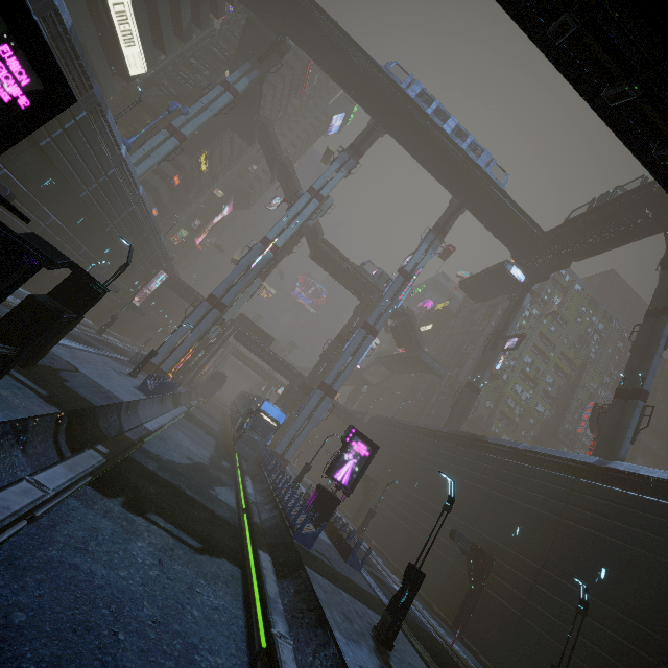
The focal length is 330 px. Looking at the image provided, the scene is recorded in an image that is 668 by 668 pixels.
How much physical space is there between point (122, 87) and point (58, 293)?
54.5m

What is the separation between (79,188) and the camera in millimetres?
25562

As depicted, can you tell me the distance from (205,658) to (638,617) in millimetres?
19891

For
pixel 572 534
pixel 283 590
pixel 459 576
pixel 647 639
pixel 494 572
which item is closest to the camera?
pixel 283 590

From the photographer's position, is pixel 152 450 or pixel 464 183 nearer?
pixel 152 450

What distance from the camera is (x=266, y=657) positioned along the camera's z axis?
8.02m

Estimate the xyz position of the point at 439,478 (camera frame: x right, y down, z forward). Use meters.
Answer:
(10.17, 13.88, 32.06)

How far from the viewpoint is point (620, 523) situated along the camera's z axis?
18.4m

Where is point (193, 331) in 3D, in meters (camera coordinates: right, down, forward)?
(-14.46, -0.27, 34.41)

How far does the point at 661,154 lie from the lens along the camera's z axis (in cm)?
551

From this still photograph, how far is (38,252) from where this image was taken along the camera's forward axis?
7.40 meters

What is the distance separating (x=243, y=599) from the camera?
398 inches

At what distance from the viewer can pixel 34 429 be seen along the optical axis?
919 centimetres

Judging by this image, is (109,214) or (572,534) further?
(109,214)

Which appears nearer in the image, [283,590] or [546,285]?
[283,590]

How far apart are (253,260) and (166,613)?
1333 inches

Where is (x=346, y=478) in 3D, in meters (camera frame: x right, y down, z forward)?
(0.71, 8.58, 19.81)

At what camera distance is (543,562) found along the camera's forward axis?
66.4 ft

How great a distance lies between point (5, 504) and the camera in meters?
6.06

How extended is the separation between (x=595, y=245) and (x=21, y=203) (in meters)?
54.8

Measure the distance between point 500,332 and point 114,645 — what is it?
159ft

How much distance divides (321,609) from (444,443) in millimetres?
27549

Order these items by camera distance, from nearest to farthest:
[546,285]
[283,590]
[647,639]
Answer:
[283,590] < [647,639] < [546,285]
